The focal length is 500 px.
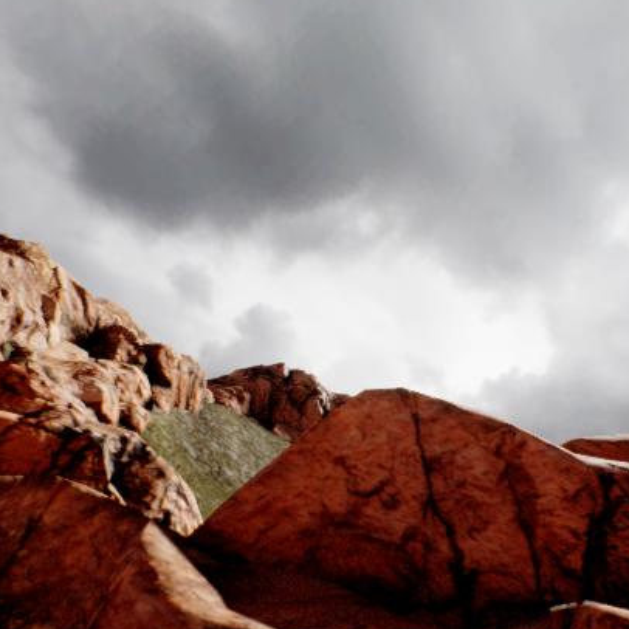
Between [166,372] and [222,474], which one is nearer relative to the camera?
[222,474]

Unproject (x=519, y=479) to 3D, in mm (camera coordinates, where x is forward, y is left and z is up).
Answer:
(18766, -8270, -6676)

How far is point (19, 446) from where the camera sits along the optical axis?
18.9m

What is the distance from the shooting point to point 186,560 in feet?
42.5

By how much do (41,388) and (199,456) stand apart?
2521cm

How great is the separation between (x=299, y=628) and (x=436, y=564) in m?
9.22

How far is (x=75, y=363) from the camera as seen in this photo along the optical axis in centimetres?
3854

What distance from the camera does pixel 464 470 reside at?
20.5m

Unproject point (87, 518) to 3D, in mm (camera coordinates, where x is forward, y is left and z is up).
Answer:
(15142, 7000, -6369)

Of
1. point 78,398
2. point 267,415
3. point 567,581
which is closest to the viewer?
point 567,581

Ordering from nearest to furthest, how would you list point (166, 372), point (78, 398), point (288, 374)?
point (78, 398) < point (166, 372) < point (288, 374)

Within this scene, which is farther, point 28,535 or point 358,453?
point 358,453

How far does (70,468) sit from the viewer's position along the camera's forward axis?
1908 centimetres

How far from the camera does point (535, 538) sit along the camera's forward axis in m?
17.1

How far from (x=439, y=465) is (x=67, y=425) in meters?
15.7

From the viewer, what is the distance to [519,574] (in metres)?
16.6

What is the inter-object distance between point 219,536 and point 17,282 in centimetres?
2552

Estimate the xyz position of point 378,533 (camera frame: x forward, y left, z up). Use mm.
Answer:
(19144, -2628, -9000)

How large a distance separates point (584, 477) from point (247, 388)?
58.5m

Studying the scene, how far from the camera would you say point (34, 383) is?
71.6ft

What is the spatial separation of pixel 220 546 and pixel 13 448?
855cm

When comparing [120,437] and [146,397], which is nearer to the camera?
[120,437]

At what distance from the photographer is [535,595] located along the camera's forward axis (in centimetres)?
1598
